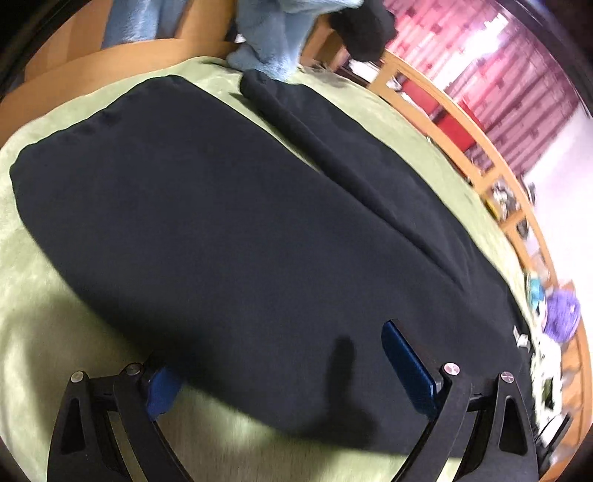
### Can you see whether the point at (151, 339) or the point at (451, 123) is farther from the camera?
point at (451, 123)

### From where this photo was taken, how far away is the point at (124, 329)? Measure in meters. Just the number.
0.070

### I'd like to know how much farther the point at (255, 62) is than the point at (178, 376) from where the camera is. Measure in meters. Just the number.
0.197

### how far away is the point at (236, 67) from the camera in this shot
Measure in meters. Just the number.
0.249

